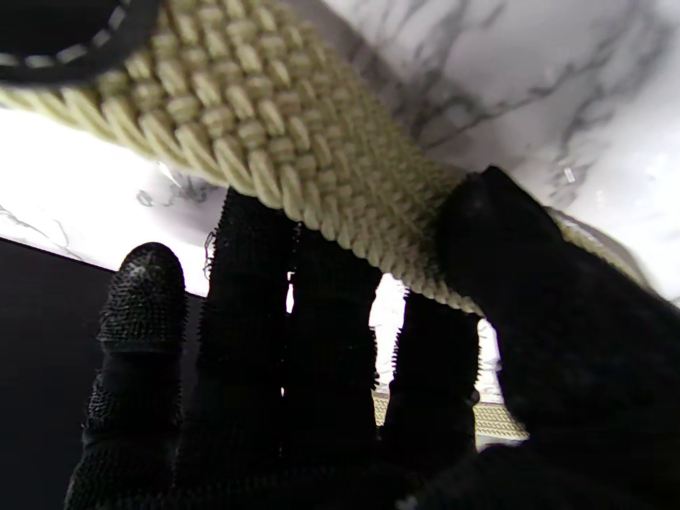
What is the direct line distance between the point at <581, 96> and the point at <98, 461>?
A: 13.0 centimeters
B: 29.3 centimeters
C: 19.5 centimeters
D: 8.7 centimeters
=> A
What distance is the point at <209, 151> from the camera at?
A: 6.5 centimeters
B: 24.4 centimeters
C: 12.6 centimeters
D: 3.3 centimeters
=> A
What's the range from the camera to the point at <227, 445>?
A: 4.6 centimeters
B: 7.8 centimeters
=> B
